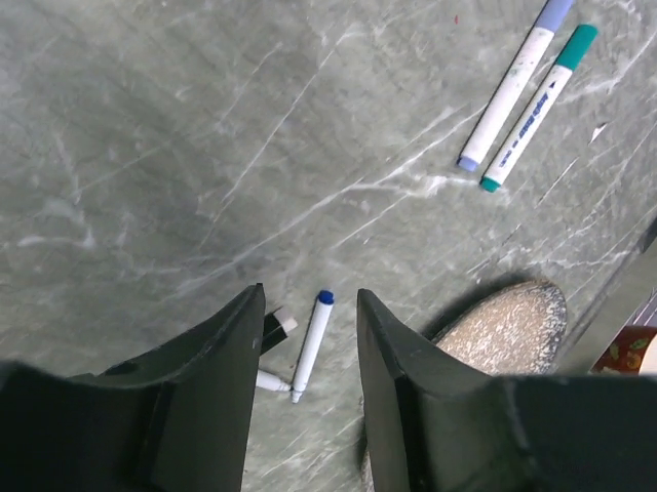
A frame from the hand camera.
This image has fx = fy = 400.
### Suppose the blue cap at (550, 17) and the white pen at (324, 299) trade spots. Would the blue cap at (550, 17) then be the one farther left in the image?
yes

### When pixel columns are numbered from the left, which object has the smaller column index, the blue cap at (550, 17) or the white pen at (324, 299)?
the white pen

